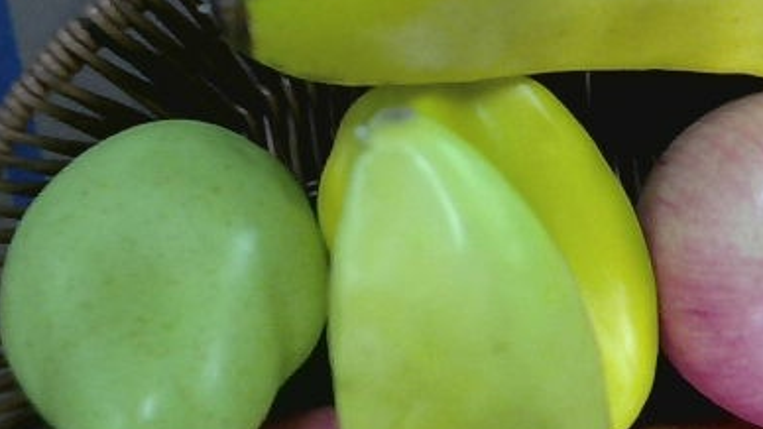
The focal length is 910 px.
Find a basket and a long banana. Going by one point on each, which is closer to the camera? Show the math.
Basket: pixel (142, 56), depth ≈ 22.0 cm
Long banana: pixel (461, 341), depth ≈ 13.4 cm
Compare the depths: 13.4 < 22.0
Answer: long banana
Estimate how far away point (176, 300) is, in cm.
18.0
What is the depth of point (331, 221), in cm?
20.1
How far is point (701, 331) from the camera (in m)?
0.195
